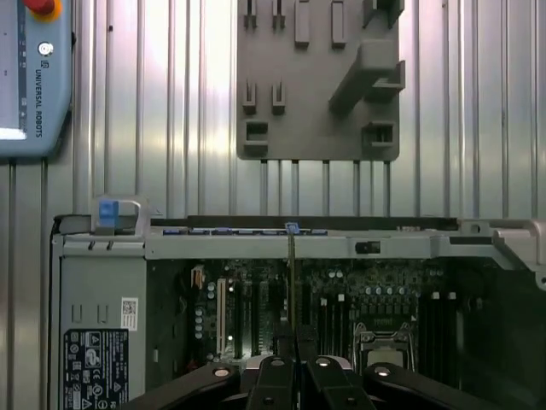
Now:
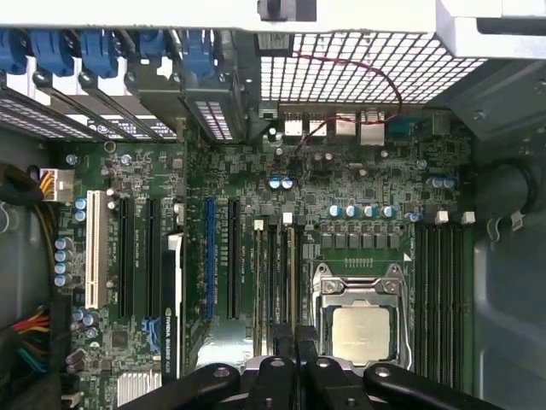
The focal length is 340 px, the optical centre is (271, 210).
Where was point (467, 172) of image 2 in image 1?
[452, 263]
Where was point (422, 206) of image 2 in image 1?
[423, 286]
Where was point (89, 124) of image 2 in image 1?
hidden
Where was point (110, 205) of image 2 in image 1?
[231, 289]
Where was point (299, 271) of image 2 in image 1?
[346, 327]
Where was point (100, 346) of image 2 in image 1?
hidden
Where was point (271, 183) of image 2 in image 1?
[329, 274]
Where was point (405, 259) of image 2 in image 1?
[412, 319]
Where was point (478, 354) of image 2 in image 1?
[458, 379]
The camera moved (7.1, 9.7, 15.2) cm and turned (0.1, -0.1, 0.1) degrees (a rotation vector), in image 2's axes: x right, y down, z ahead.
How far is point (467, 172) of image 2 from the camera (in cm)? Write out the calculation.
In image 1: (452, 263)
Lens distortion: small
With the camera's turn undone = (452, 263) rotated by (-0.1, 0.1, -0.1) degrees = (453, 263)
Disparity in y = 263 − 172 = 91 px
Pixels from centre = 263 − 210 = 53 px
Depth = (focal length × move down − pixels from centre × move ahead) ÷ disparity = (340 × 9.7 − 53 × 15.2) ÷ 91 = (3298 − 805.6) ÷ 91 = 2492.4 ÷ 91 = 27.4 cm
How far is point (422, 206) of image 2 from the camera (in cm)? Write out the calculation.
In image 1: (423, 286)
Lens distortion: small
With the camera's turn undone = (423, 286) rotated by (-0.1, 0.1, -0.1) degrees = (424, 286)
Disparity in y = 286 − 206 = 80 px
Pixels from centre = 286 − 210 = 76 px
Depth = (focal length × move down − pixels from centre × move ahead) ÷ disparity = (340 × 9.7 − 76 × 15.2) ÷ 80 = (3298 − 1155.2) ÷ 80 = 2142.8 ÷ 80 = 26.8 cm
